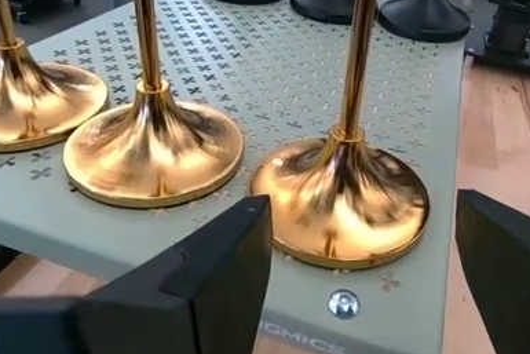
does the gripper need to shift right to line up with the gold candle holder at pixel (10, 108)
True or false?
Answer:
False
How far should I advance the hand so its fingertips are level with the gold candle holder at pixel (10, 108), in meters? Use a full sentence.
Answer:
Ignoring sideways offset, the gold candle holder at pixel (10, 108) is ahead of the fingertips along the tool axis by 0.067 meters.
